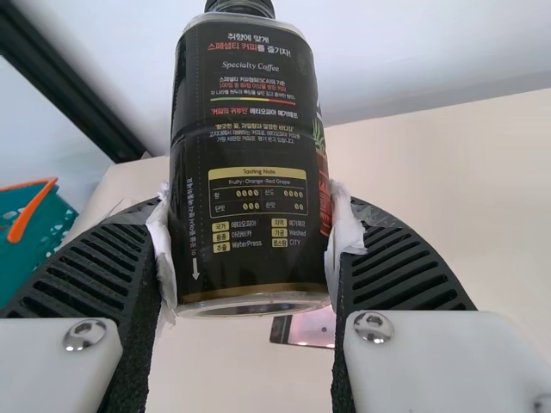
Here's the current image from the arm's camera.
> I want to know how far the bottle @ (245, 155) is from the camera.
about 99 mm
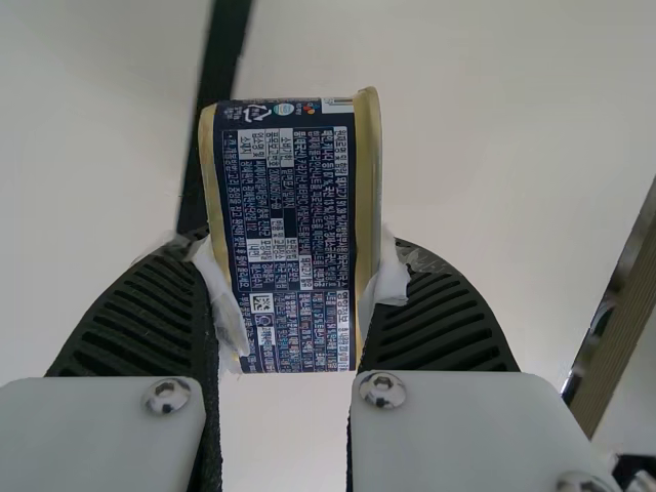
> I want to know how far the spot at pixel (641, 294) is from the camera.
about 333 mm
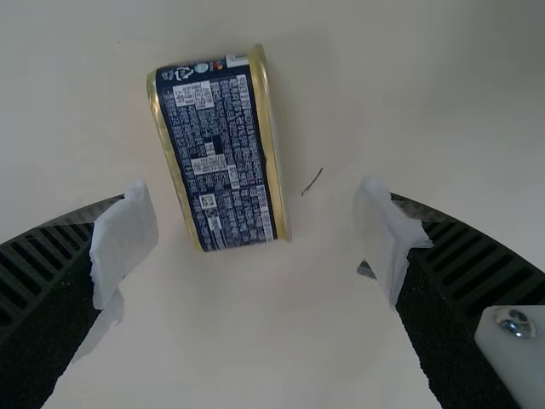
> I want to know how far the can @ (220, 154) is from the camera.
about 151 mm
